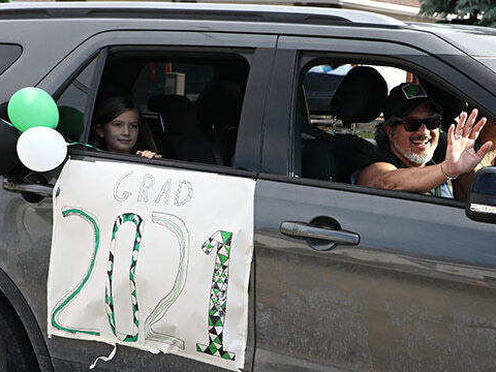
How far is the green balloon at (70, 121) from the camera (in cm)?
285.4
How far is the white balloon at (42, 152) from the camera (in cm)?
262.3
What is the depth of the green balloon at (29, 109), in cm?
267.6
